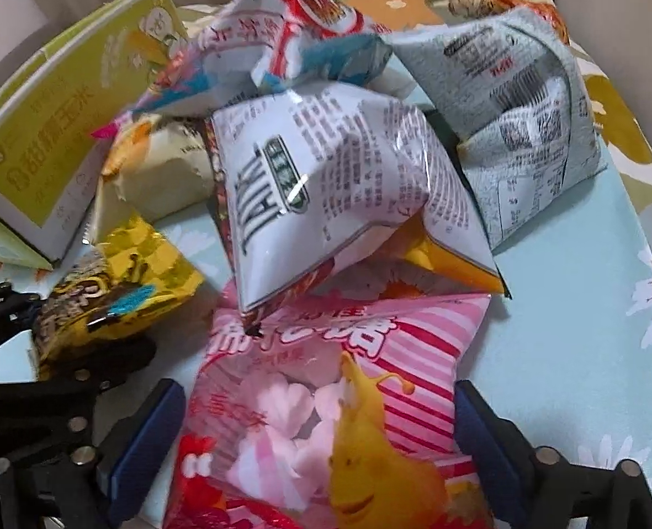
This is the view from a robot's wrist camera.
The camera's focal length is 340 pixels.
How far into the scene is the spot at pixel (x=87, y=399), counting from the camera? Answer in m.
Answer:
0.104
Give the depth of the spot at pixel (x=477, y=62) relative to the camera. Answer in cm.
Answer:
10.7
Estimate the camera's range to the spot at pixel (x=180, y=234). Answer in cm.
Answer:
18.4
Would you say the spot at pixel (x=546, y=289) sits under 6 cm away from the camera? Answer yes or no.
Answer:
No.
